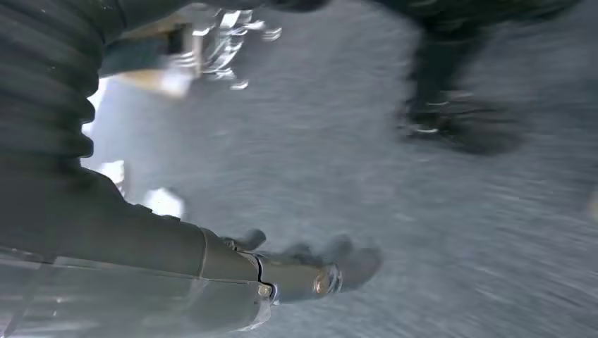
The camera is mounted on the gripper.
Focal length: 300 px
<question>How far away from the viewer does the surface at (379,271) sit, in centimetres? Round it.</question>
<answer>around 64 centimetres</answer>
